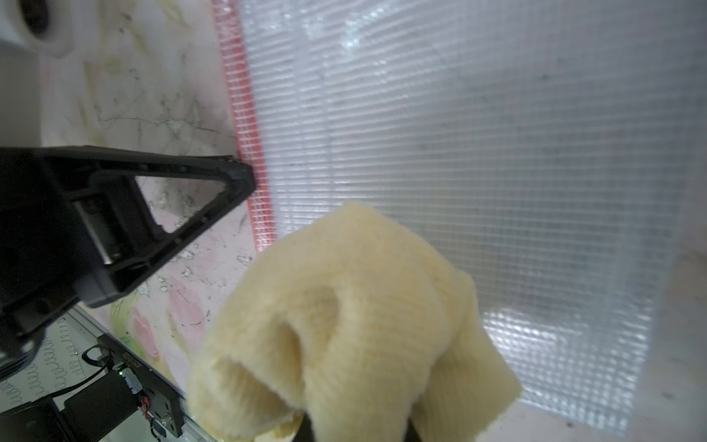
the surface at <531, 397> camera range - 11 cm
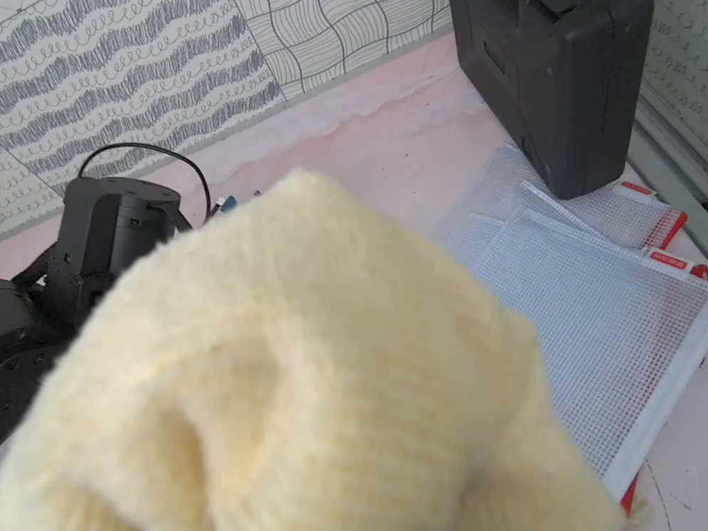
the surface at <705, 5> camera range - 43 cm
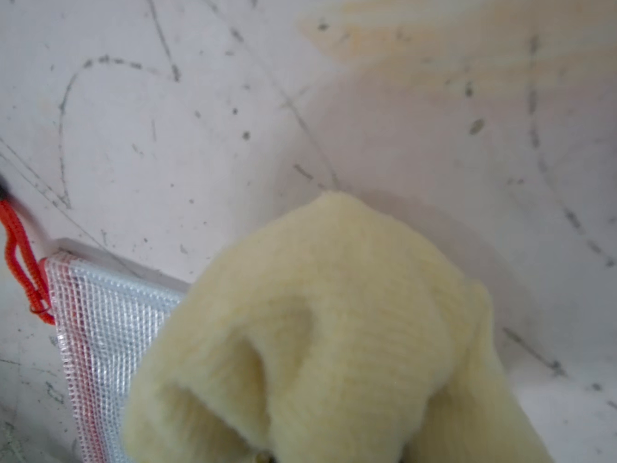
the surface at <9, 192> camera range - 14 cm
